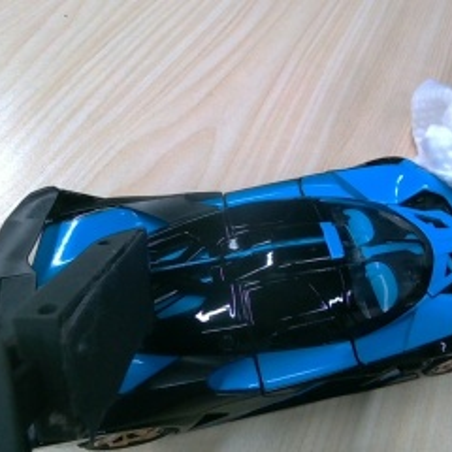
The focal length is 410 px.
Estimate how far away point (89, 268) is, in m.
0.072
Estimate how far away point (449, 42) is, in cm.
22.3
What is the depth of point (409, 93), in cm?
19.7
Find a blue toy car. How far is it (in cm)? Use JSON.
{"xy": [307, 266], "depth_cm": 9.5}
